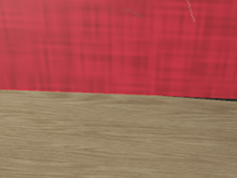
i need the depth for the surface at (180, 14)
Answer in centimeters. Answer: About 16cm.
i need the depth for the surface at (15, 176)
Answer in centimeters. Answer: About 109cm.
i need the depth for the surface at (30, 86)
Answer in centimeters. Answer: About 19cm.
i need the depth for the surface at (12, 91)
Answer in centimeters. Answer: About 93cm.
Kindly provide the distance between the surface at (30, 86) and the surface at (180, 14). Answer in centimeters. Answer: About 9cm.
